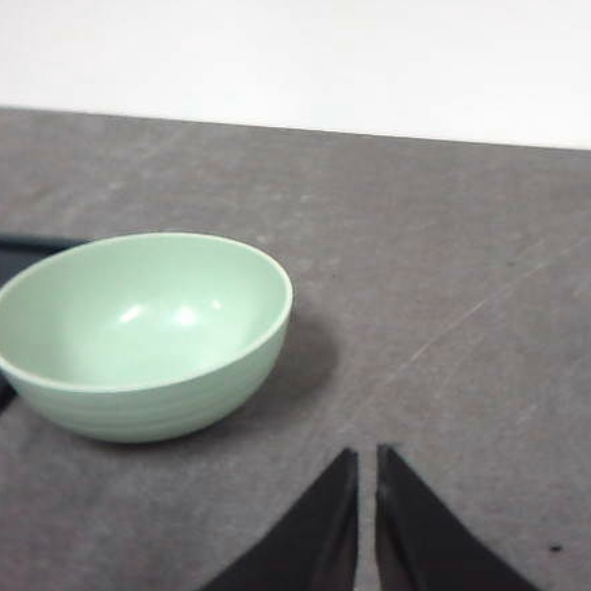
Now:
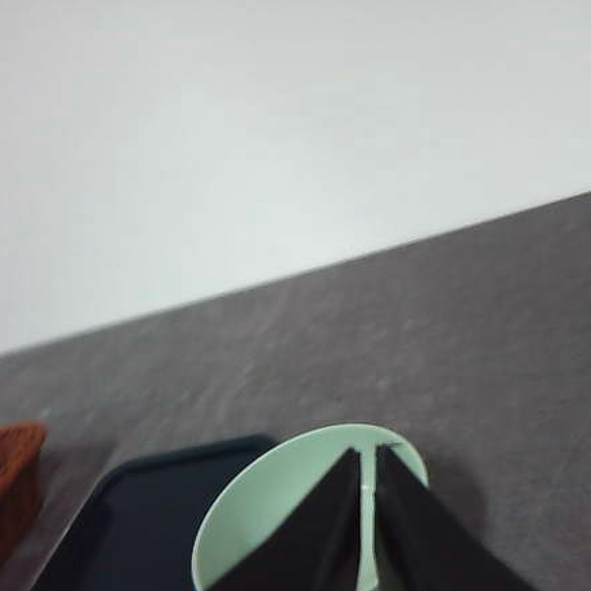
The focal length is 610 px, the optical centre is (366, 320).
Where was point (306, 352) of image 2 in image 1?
[187, 189]
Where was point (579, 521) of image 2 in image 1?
[427, 395]
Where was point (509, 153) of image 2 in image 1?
[458, 75]
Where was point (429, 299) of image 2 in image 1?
[335, 183]
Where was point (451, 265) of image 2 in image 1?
[366, 163]
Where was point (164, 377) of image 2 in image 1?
[11, 168]
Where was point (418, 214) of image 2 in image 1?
[349, 105]
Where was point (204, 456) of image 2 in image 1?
[34, 246]
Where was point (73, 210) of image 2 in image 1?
out of view
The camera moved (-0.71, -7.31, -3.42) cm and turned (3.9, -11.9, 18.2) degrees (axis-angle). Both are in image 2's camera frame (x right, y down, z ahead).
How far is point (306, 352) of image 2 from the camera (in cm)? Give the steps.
In image 1: (187, 189)
Lens distortion: small
With the camera's turn undone = (187, 189) rotated by (-3.9, 11.9, -18.2) degrees = (294, 276)
Shift in y = 276 - 352 = -76 px
Pixels from centre = 276 - 320 = -44 px
Depth = (focal length × move down - pixels from centre × move ahead) / shift = (610 × (-7.31) - (-44) × (-3.42)) / (-76) = (-4459.1 - 150.48) / (-76) = -4609.58 / (-76) = 60.7 cm
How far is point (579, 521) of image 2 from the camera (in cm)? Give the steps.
In image 1: (427, 395)
Lens distortion: small
With the camera's turn undone = (427, 395) rotated by (-3.9, 11.9, -18.2) degrees = (588, 397)
Shift in y = 397 - 521 = -124 px
Pixels from centre = 397 - 320 = 77 px
Depth = (focal length × move down - pixels from centre × move ahead) / shift = (610 × (-7.31) - 77 × (-3.42)) / (-124) = (-4459.1 - (-263.34)) / (-124) = -4195.76 / (-124) = 33.8 cm
